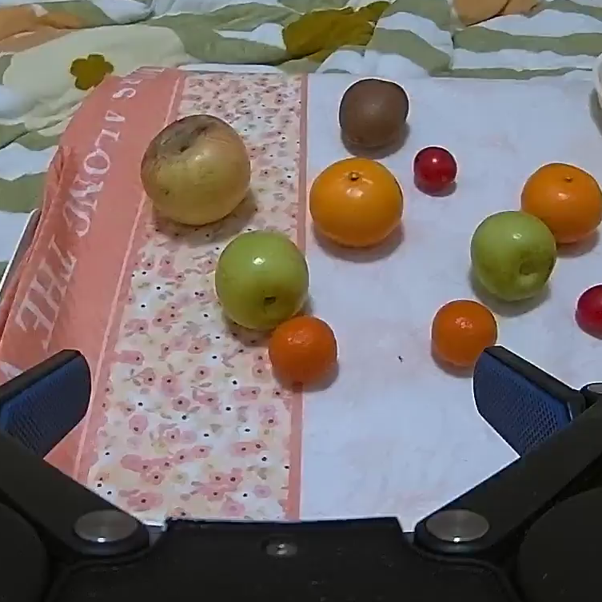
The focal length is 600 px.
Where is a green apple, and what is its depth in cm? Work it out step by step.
Pixel: (262, 273)
Endpoints: (261, 230), (261, 328)
Size in the image = 328 - 230 = 98 px
True size ~ 5.4 cm
Depth = focal length * true size / size in the image = 600 * 5.4 / 98 = 33.1 cm
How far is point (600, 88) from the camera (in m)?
0.46
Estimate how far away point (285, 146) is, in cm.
45.9
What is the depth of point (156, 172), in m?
0.37
